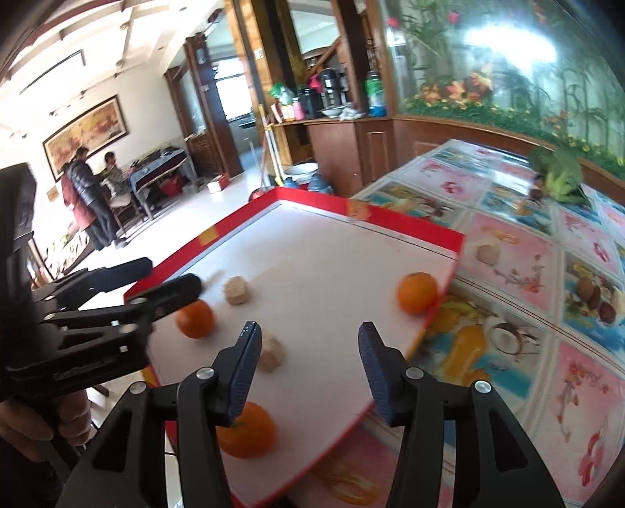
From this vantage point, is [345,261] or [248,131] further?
[248,131]

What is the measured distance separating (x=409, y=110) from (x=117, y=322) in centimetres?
149.8

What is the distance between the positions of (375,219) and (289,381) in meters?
0.175

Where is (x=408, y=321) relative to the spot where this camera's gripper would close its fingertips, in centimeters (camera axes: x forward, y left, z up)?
(2.7, -6.8, -0.3)

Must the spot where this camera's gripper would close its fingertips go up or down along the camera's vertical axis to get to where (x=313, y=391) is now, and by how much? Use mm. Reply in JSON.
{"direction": "down", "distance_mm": 40}

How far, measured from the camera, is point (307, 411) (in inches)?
4.81

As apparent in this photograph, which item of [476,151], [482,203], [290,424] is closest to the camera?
[290,424]

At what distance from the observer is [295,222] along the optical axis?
0.939 feet

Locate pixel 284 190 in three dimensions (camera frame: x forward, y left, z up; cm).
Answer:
(31.5, 3.4, 10.1)

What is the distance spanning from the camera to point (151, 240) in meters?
2.242

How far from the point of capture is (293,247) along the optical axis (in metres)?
0.248

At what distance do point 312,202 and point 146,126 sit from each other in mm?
4789

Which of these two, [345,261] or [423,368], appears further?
[345,261]

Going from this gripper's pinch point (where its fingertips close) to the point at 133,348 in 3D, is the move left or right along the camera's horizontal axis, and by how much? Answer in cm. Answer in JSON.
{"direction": "left", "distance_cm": 8.2}

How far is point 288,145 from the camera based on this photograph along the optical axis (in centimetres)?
181.7

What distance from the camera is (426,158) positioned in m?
0.402

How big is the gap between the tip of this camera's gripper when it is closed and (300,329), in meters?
0.042

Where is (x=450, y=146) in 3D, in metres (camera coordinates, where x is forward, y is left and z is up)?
(0.461, -0.341, 0.286)

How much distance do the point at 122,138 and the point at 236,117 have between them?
2272 mm

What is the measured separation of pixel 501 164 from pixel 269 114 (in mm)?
1801

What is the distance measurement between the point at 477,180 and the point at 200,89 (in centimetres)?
354.1

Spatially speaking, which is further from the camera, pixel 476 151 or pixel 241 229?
pixel 476 151

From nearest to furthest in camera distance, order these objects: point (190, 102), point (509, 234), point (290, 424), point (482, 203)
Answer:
1. point (290, 424)
2. point (509, 234)
3. point (482, 203)
4. point (190, 102)

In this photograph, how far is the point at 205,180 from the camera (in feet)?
11.369

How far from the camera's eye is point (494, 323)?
0.144 meters

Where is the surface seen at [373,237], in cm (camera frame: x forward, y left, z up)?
(23.5, -6.4, 2.7)

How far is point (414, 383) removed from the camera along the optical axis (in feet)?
0.219
